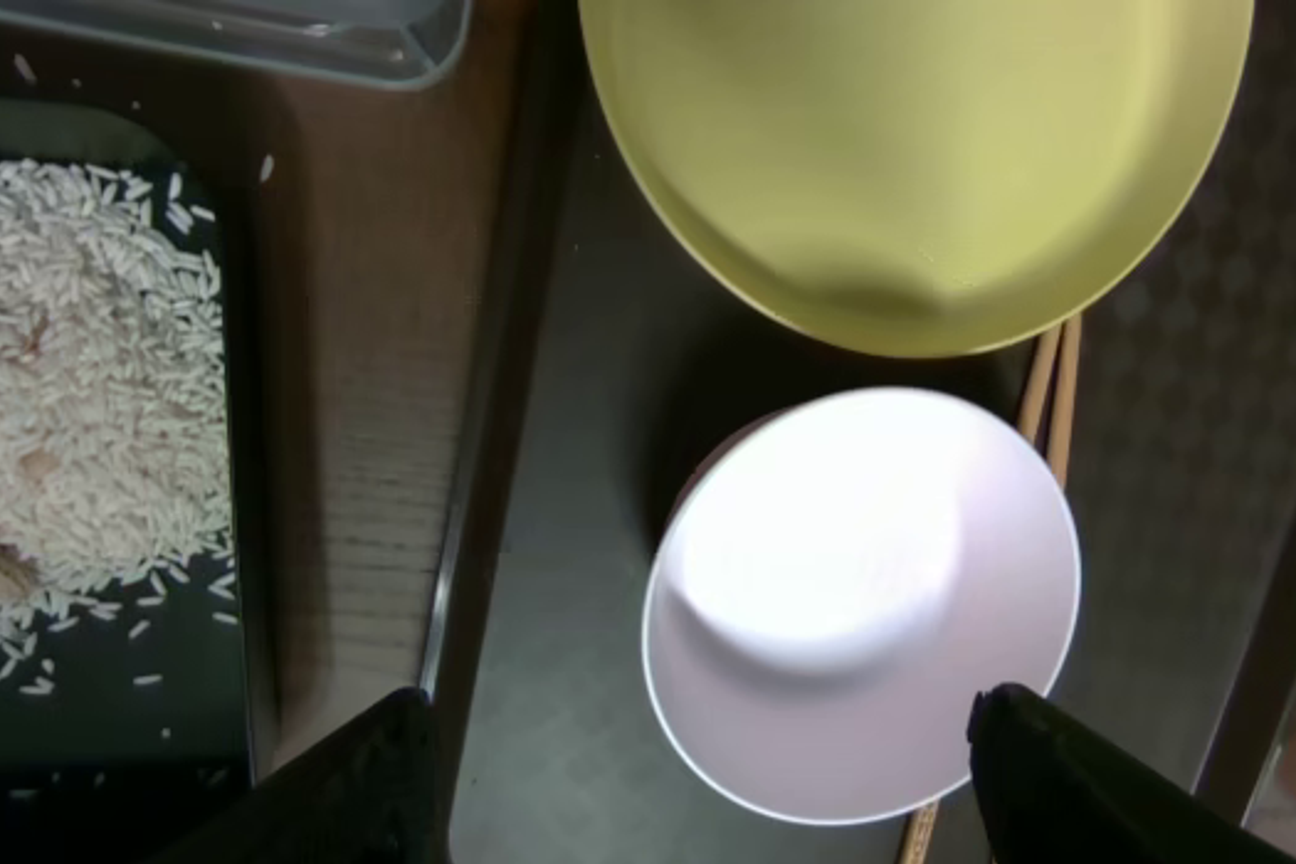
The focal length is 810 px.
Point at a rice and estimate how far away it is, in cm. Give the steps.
Location: (67, 457)
Edges: (67, 166), (67, 628)
Apparent size = 628 − 166 = 462 px
True size ≈ 11.8 cm
Distance = focal length × true size ÷ apparent size = 810 × 11.8 ÷ 462 = 20.7 cm
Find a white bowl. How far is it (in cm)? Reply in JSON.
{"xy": [862, 588], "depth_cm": 25.5}
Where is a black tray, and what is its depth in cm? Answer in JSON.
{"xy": [72, 736], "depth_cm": 21.7}
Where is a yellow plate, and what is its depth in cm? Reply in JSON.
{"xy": [919, 161], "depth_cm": 23.0}
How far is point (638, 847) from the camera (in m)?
0.262
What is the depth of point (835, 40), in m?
0.218
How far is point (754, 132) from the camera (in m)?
0.218
